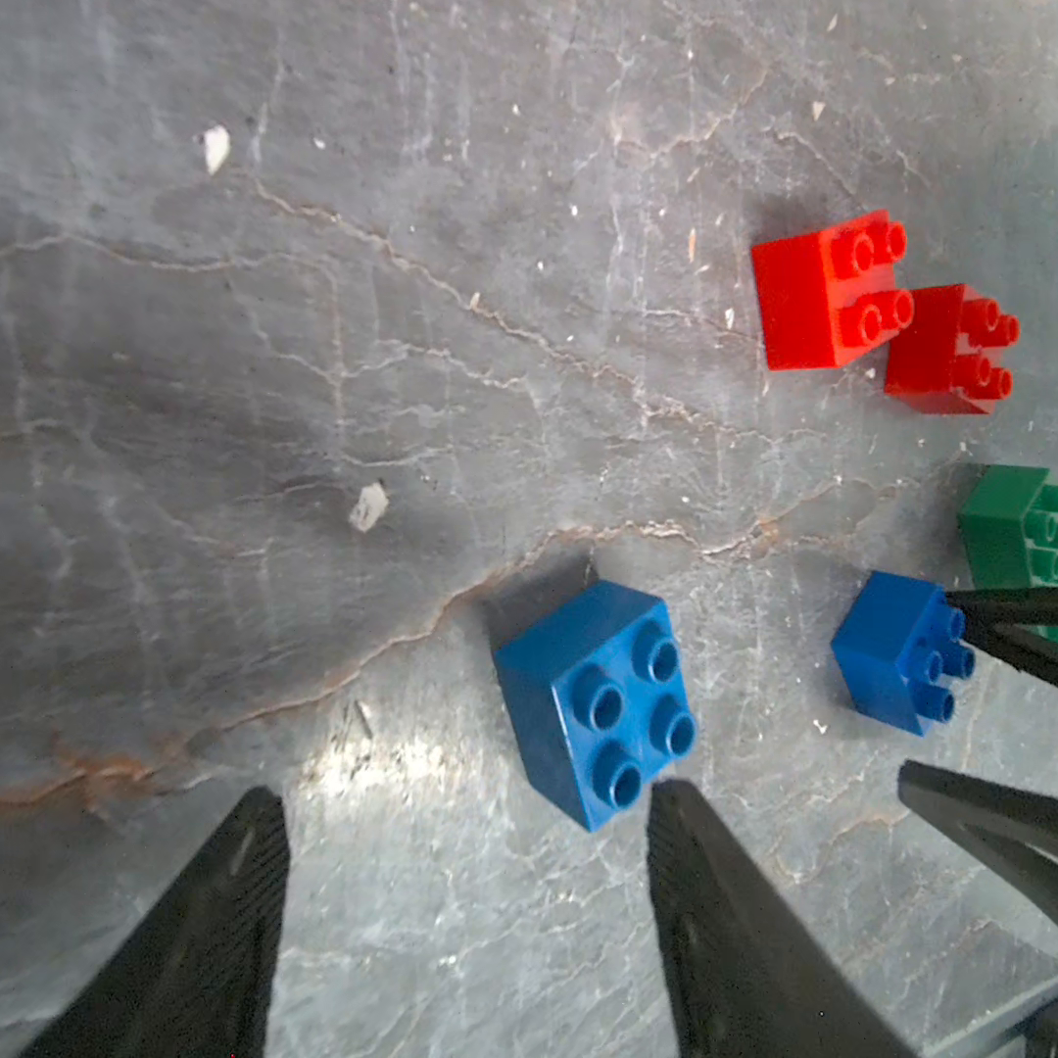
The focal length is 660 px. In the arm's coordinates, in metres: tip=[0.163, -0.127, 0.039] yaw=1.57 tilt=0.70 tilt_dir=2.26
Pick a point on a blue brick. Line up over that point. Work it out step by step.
Blue brick: pixel (595, 693)
Where the gripper would land: (372, 740)
Error right in the image ≈ 0.034 m
Error up in the image ≈ 0.008 m
Image right, in the arm's axes = (cos(yaw), sin(yaw)) = (cos(1.57), sin(1.57)) = (0.001, 1.000)
Image up, in the arm's axes = (-sin(yaw), cos(yaw)) = (-1.000, 0.001)
Move = error right × image right + error up × image up = 0.034 × (0.001, 1.000) + 0.008 × (-1.000, 0.001) = (-0.008, 0.034) m
Goal = tip + move = (0.163, -0.127) + (-0.008, 0.034) = (0.155, -0.093) m
Distance to move = √((-0.008)² + 0.034²) = 0.035 m
Lined up before the move (within 0.02 m)? 0.035 ≥ 0.02, so no
